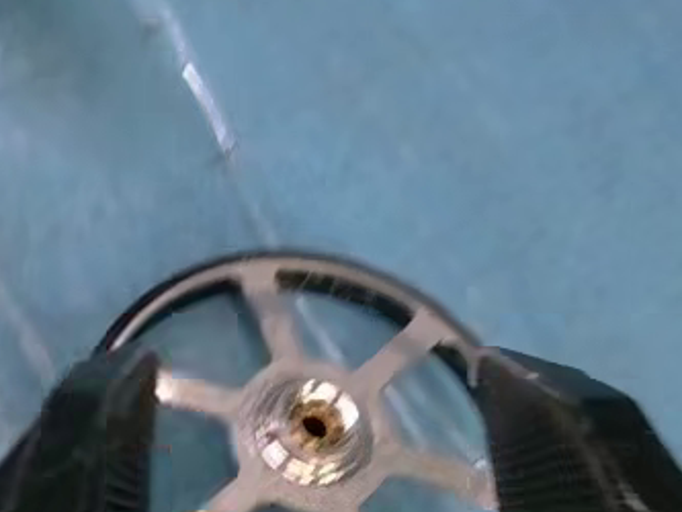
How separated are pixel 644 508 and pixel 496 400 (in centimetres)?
3.0

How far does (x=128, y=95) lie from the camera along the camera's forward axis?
0.177 m

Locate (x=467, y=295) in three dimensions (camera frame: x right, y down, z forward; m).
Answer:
(0.027, 0.009, 0.185)

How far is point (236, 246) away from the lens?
16.9cm

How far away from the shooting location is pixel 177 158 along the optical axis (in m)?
0.174

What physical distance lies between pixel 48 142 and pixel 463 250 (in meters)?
0.096

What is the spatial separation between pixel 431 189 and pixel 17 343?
0.101 meters

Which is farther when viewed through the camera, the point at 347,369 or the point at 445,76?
the point at 445,76

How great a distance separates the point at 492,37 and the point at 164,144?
101 millimetres

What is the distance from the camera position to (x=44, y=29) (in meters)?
0.176

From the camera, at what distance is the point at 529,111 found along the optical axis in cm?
22.2

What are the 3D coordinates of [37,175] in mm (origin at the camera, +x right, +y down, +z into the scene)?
(-62, -17, 161)

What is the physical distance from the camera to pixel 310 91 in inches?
7.74

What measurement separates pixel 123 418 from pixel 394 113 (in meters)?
0.137

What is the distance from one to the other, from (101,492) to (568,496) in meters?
0.044

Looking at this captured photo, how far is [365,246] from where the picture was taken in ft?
0.594

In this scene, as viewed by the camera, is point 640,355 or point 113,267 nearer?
point 113,267

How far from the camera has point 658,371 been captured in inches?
7.92

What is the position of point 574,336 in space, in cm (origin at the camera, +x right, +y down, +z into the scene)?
(5.2, 1.9, 19.2)

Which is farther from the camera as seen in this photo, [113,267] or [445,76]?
[445,76]

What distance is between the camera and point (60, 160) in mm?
164
